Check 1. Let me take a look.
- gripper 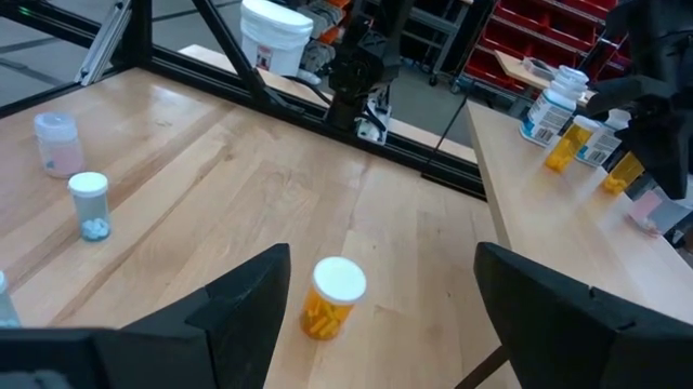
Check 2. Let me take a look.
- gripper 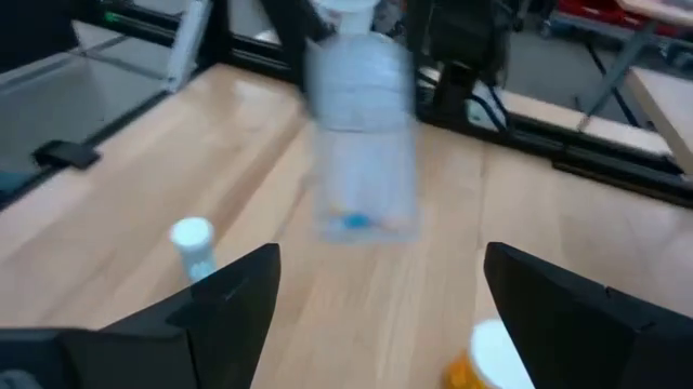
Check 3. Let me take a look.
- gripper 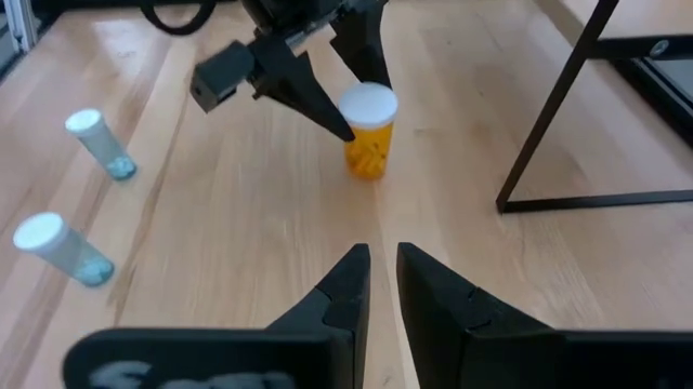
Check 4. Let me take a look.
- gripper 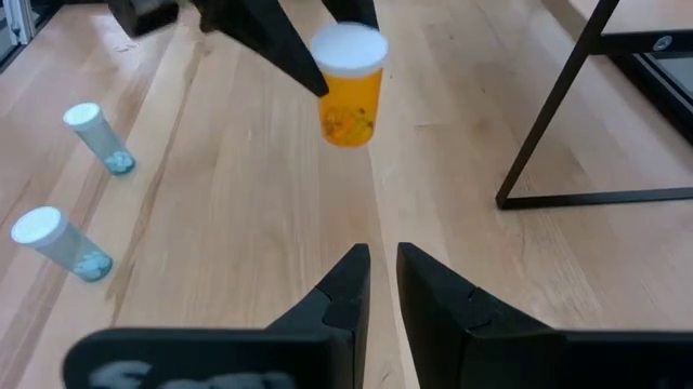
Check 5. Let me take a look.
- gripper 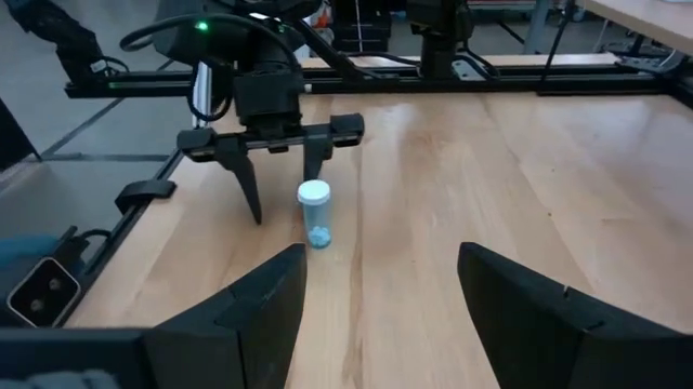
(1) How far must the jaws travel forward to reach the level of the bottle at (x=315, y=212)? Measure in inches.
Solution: 7.0
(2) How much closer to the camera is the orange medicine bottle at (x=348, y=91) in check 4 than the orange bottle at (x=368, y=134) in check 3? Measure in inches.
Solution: 2.5
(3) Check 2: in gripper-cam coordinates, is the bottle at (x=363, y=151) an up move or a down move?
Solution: up
